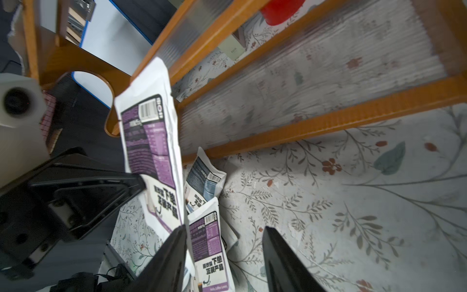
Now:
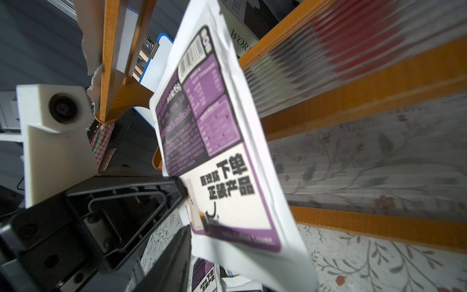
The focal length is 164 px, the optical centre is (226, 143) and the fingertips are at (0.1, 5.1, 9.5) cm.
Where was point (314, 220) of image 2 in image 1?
[251, 144]
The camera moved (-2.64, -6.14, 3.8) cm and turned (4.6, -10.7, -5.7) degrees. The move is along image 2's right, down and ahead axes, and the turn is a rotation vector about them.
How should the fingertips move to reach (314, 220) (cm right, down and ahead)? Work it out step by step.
Same point in image 1: (251, 144)
Lens distortion: small, but non-square pixels can throw off triangulation
Depth by eye: about 20.4 cm
Right of the camera: about 11.0 cm
Down from the camera: about 8.9 cm
Offset = (right, down, depth) - fingertips = (11.0, 8.9, 20.4) - (0.1, 5.1, 9.5) = (10.9, 3.8, 10.9) cm
Between the fingers? no
